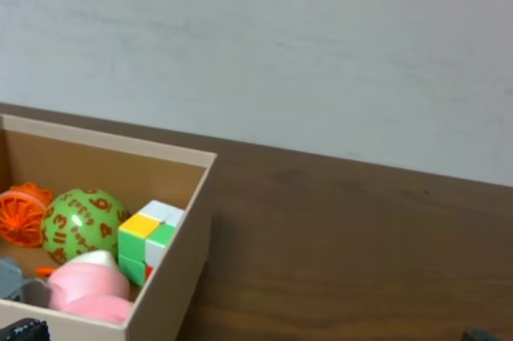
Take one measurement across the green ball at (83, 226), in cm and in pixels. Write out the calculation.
Physical span ≈ 5.6 cm
Edges: (41, 226), (117, 226)
Apparent span = 117 - 41 = 76 px
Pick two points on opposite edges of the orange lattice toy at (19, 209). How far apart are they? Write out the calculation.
Physical span ≈ 5.0 cm
Edges: (12, 241), (26, 183)
Apparent span = √((26 - 12)² + (241 - 183)²) = 60 px
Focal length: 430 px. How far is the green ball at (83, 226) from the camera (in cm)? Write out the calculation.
Distance from the camera = focal length · physical span / apparent span = 430 · 5.6 / 76 = 31.7 cm
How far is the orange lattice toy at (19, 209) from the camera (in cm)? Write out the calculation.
Distance from the camera = focal length · physical span / apparent span = 430 · 5.0 / 60 = 35.8 cm
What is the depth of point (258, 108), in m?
0.580
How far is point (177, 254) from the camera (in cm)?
25.3
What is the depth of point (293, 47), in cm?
53.5
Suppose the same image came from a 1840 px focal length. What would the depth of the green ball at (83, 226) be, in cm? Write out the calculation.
Distance from the camera = focal length · physical span / apparent span = 1840 · 5.6 / 76 = 135.6 cm
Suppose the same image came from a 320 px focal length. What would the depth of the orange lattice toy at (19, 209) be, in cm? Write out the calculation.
Distance from the camera = focal length · physical span / apparent span = 320 · 5.0 / 60 = 26.7 cm
